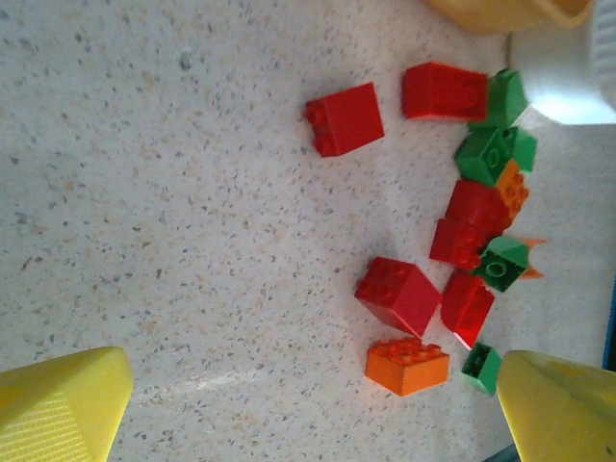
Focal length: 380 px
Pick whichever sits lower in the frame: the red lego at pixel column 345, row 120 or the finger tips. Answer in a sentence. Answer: In the frame, the finger tips appear lower than the red lego at pixel column 345, row 120.
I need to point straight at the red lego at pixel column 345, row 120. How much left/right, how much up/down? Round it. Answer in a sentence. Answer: To face the red lego at pixel column 345, row 120 head-on, the hand should translate 2cm to the right and 3cm up.
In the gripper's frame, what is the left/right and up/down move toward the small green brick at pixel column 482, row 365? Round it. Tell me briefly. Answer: Go 14cm to the right and 17cm down.
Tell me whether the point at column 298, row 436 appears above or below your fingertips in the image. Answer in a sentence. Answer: In the image, the point at column 298, row 436 is below the fingertips.
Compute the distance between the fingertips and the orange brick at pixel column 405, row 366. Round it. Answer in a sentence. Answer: The gap between the jaw tips and the orange brick at pixel column 405, row 366 is about 15cm.
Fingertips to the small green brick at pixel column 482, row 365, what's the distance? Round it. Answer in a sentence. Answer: The small green brick at pixel column 482, row 365 lies roughly 28cm from the fingertips.
